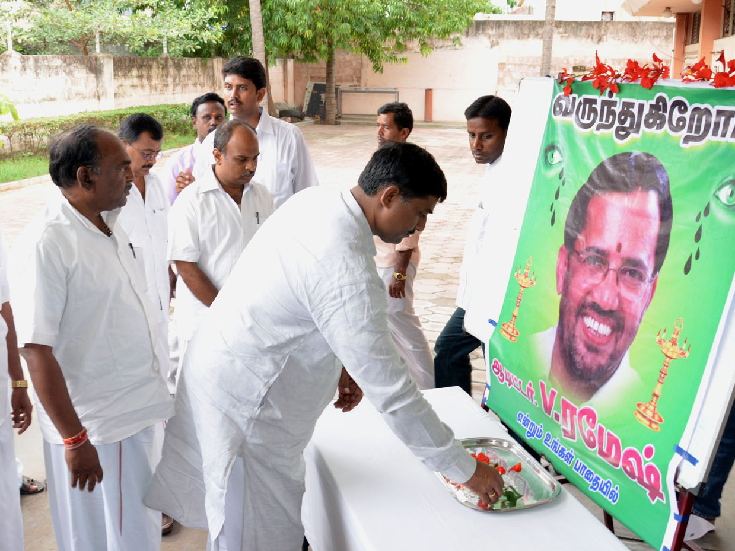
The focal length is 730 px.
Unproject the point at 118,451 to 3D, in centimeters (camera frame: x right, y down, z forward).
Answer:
(-78, 55, 225)

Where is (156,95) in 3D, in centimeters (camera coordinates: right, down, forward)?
(-521, -446, 1775)

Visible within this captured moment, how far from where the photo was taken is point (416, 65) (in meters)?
25.2

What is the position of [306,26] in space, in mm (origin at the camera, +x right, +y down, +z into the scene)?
(-1582, -6483, 18901)

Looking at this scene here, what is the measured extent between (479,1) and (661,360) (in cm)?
2287

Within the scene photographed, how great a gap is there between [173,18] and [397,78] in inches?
394

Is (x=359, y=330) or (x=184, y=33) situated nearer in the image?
(x=359, y=330)

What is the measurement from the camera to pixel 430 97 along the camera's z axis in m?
25.5

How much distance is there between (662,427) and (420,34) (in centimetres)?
2029

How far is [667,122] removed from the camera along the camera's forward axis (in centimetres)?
225

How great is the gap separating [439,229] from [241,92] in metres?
5.86

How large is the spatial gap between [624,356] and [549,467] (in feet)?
4.11

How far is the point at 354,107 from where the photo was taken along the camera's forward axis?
2557cm

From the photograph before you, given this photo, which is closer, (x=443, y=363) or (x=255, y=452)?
(x=255, y=452)

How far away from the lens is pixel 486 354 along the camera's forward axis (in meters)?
3.01

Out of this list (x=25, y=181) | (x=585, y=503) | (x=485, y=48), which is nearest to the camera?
(x=585, y=503)

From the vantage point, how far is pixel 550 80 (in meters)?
2.82

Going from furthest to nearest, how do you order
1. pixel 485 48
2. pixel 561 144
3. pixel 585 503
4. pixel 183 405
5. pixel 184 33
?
pixel 485 48 → pixel 184 33 → pixel 585 503 → pixel 561 144 → pixel 183 405

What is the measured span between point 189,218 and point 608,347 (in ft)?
5.88

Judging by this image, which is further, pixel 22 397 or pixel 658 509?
pixel 22 397

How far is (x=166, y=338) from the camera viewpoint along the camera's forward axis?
3.46 m

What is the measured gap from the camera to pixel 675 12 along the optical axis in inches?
433

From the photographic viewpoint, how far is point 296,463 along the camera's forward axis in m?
2.16
